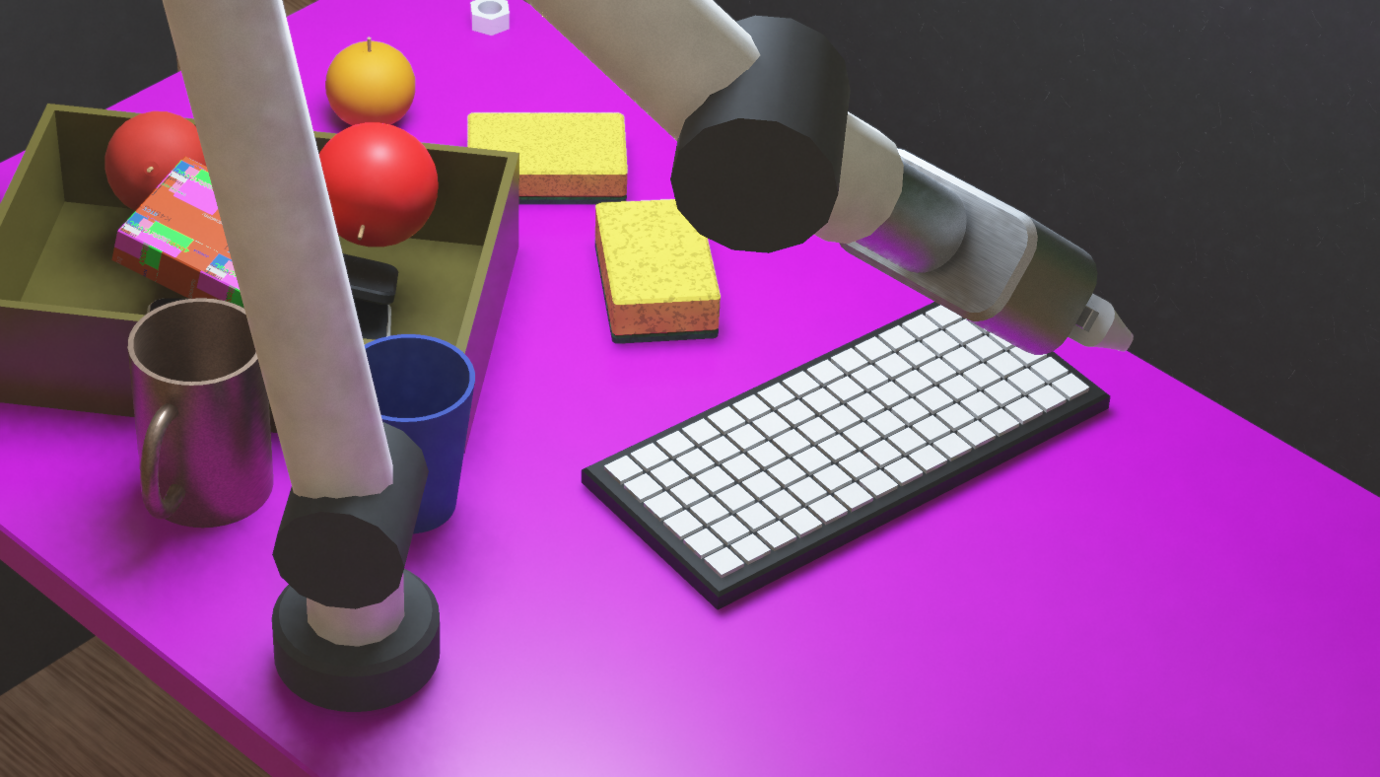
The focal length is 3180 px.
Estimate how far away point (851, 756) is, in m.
1.706
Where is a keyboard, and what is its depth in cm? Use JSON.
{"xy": [837, 449], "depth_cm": 186.9}
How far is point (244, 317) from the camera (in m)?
1.802
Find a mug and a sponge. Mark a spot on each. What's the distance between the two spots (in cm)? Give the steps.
Mug: pixel (200, 422), depth ≈ 176.9 cm
Sponge: pixel (559, 154), depth ≈ 206.1 cm
Difference in the image plane ≈ 25.4 cm
Depth difference = 206.1 - 176.9 = 29.2 cm
Total distance = √(difference in the image plane² + depth difference²) = √(25.4² + 29.2²) = 38.7 cm
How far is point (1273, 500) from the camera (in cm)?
187.5
